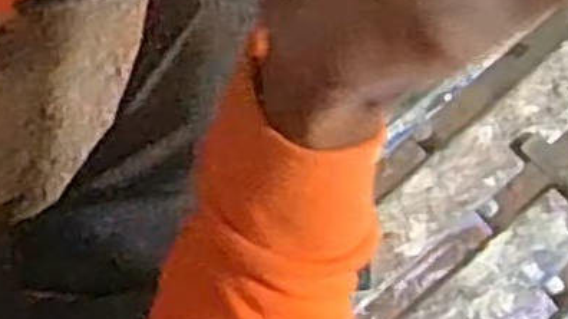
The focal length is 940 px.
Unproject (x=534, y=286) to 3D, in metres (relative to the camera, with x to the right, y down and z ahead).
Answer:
(0.236, 0.120, 0.873)

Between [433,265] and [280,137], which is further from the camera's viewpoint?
[433,265]

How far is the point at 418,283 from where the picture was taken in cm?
87.5

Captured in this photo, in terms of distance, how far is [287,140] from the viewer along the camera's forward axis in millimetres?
316

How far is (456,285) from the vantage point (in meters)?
0.881

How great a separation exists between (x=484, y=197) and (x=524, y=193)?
0.126 ft

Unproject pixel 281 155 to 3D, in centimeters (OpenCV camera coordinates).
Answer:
(-0.1, -0.1, 32.1)

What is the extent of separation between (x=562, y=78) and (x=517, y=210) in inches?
5.44

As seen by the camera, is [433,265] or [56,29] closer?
[433,265]

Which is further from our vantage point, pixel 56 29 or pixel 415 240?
pixel 56 29

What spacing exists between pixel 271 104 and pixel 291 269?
0.070m

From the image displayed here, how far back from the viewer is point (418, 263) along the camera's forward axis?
874mm

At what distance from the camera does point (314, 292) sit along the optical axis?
360mm

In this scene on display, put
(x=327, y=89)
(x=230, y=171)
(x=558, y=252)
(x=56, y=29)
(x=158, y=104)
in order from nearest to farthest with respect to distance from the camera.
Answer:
1. (x=327, y=89)
2. (x=230, y=171)
3. (x=158, y=104)
4. (x=558, y=252)
5. (x=56, y=29)

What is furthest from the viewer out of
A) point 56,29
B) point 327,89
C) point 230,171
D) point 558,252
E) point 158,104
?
point 56,29

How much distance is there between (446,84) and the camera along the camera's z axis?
0.892 m

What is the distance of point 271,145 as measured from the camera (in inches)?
12.68

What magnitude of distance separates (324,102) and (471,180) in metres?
0.609

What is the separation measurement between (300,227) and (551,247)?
1.937 feet

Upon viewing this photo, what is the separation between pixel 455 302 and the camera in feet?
2.886

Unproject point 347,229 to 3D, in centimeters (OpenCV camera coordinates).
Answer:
(2.4, 2.6, 34.8)

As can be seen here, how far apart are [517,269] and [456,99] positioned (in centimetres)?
17.1

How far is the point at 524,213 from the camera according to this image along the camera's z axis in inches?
34.72
